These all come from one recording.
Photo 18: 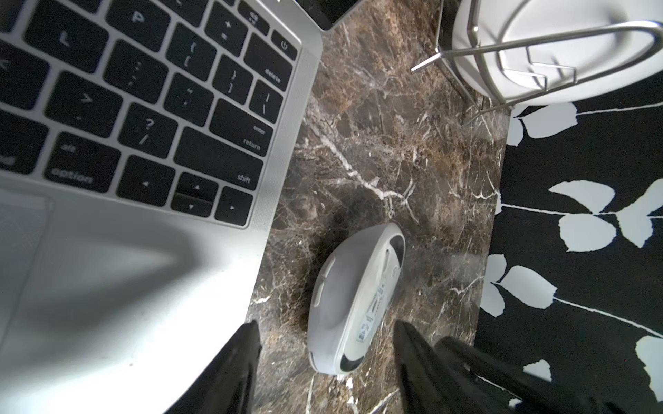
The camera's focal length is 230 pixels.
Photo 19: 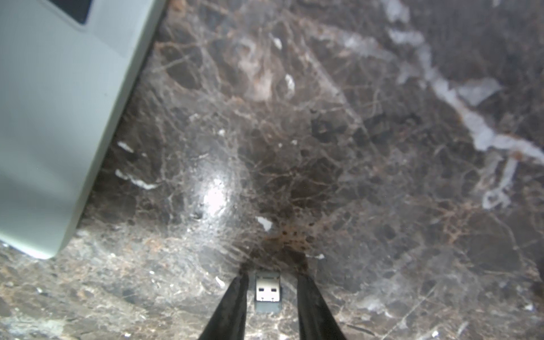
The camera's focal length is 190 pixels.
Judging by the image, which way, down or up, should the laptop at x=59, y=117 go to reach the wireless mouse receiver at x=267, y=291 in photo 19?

Down.

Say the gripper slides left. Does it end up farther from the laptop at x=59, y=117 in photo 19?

No.

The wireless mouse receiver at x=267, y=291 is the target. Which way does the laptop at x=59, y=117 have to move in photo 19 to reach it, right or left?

Right.

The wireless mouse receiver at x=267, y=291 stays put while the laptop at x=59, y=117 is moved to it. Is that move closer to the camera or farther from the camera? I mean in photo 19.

Farther.

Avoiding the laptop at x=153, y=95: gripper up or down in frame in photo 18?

Down.

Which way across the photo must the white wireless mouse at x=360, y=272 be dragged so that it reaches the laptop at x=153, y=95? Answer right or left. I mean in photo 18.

Left.

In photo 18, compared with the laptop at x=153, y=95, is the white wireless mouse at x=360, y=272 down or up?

Down.

